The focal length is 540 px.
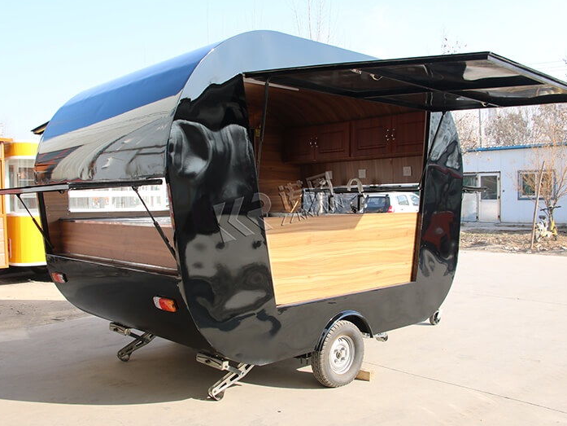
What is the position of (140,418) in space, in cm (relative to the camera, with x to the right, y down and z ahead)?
(-107, 153, 403)

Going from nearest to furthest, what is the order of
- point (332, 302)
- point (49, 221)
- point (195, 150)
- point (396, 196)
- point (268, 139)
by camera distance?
point (195, 150) → point (332, 302) → point (49, 221) → point (268, 139) → point (396, 196)

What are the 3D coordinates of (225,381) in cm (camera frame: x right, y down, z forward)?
(-46, 133, 428)

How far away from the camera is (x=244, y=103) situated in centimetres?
393

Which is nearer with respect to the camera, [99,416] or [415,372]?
[99,416]

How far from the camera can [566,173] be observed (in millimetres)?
17242

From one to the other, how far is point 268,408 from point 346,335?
946mm

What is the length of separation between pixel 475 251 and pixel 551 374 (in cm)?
1030

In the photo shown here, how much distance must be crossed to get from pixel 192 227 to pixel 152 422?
1507 millimetres

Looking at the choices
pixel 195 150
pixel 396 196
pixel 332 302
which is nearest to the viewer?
pixel 195 150

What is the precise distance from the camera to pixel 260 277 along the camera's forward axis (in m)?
3.98

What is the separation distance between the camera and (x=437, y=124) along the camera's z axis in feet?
18.5

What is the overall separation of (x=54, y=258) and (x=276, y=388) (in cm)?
250

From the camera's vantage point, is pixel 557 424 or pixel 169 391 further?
pixel 169 391

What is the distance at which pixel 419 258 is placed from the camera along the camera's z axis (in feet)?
18.0

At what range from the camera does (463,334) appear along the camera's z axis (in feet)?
21.2

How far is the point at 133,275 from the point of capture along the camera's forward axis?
13.8 ft

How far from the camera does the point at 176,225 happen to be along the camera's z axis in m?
3.56

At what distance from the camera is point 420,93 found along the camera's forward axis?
4864 millimetres

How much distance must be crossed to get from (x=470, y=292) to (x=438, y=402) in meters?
5.14

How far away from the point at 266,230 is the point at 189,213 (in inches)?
28.8

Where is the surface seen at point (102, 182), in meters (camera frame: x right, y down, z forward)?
(-1.26, -0.21, 3.75)
